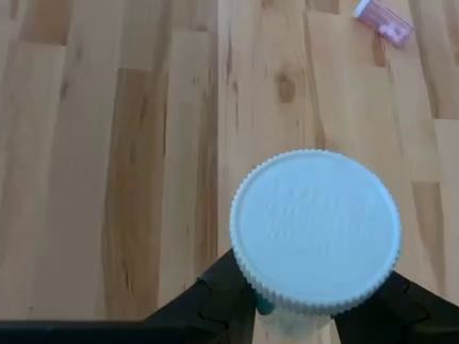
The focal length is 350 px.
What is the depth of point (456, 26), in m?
0.40
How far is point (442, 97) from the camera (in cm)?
36.5
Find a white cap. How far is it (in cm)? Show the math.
Pixel: (317, 228)
Edge pixels: (230, 232), (399, 232)
Span in pixels = 399 - 230 = 169 px
Actual span ≈ 3.2 cm
Depth = focal length · actual span / span in pixels = 350 · 3.2 / 169 = 6.6 cm
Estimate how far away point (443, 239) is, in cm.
32.3
